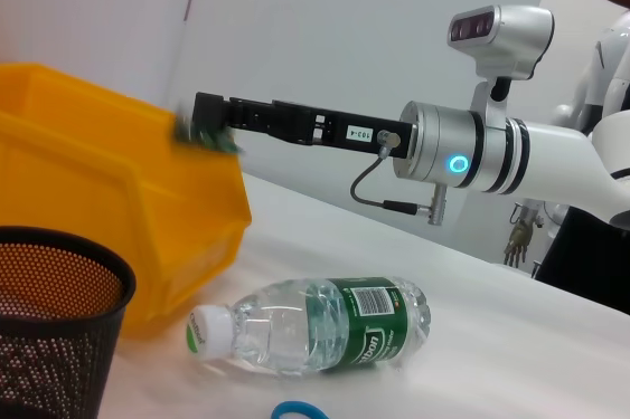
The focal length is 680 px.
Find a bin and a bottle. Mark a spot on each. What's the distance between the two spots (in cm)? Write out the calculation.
Bin: at (107, 196), depth ≈ 40.9 cm
Bottle: at (319, 324), depth ≈ 44.0 cm
Gap in the image plane ≈ 15.2 cm
Depth gap = 44.0 − 40.9 = 3.1 cm
Distance = √(gap in the image plane² + depth gap²) = √(15.2² + 3.1²) = 15.5 cm
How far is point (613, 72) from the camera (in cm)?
193.6
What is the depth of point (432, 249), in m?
0.778
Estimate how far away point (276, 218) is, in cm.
73.4
